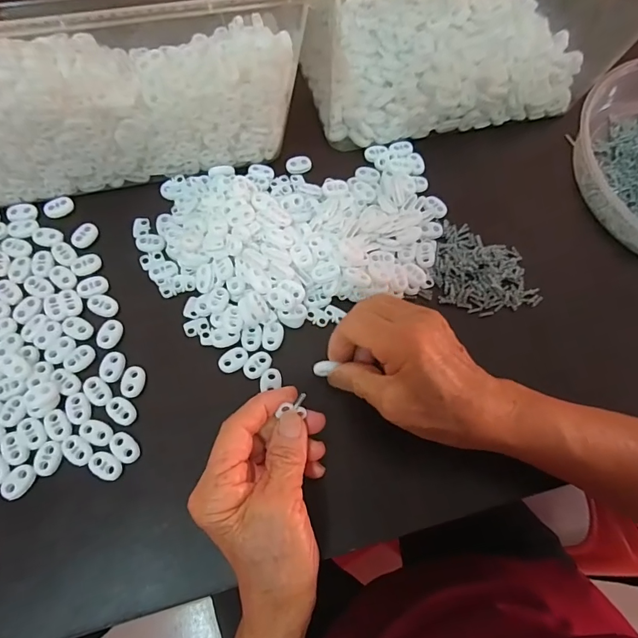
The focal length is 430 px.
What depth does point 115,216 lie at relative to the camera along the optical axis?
357 mm

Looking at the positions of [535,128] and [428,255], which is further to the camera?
[535,128]

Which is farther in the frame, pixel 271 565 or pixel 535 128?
pixel 535 128

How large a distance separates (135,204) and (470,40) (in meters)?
0.336

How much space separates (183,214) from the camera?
1.151ft

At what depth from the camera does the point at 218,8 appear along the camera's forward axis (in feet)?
0.833

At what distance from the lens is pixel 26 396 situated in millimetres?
282

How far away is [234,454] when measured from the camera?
0.736ft

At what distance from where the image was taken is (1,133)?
0.960 ft

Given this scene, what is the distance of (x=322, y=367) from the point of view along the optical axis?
0.990 feet

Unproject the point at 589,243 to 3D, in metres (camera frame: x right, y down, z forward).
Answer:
(0.239, -0.065, 0.391)

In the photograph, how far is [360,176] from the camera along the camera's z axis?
39.2 centimetres

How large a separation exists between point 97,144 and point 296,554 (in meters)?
0.312

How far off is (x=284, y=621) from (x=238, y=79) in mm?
340

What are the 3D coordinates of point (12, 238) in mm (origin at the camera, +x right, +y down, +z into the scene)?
(-241, -62, 337)

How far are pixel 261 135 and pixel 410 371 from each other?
0.241m

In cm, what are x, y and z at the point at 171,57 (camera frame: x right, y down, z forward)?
(-10.6, -18.5, 32.1)

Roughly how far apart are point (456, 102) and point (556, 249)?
15.5 centimetres

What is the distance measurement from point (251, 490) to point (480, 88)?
382mm

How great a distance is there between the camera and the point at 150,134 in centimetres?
32.7

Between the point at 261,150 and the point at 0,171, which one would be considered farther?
the point at 261,150

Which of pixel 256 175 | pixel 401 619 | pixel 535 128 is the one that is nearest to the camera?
pixel 401 619

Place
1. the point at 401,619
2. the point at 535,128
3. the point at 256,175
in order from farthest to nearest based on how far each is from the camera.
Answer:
the point at 535,128 > the point at 256,175 > the point at 401,619
